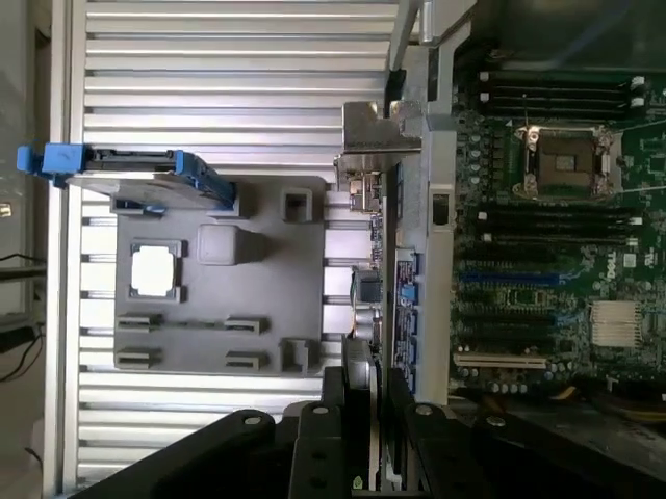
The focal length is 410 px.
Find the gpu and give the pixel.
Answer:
(376, 260)

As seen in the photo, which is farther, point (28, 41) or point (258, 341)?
point (28, 41)

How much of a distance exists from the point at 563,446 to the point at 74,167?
1.007ft

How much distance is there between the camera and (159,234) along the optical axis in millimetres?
429

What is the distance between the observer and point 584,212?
39.9cm

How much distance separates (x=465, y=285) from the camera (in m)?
0.406

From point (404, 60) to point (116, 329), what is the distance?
1.230 ft

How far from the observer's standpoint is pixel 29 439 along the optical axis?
52.59 inches

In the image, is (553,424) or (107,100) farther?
(107,100)

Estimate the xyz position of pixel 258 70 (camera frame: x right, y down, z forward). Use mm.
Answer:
(-78, -197, 435)

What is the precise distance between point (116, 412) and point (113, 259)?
16.5cm

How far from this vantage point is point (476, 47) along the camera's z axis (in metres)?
0.363

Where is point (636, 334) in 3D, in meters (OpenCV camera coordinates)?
(0.296, 0.078, 0.394)

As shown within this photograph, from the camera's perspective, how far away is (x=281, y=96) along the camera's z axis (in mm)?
434

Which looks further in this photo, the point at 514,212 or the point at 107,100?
the point at 107,100

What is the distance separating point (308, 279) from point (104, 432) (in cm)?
27.7

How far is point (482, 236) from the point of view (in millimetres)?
390

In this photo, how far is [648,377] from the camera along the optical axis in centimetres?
39.9
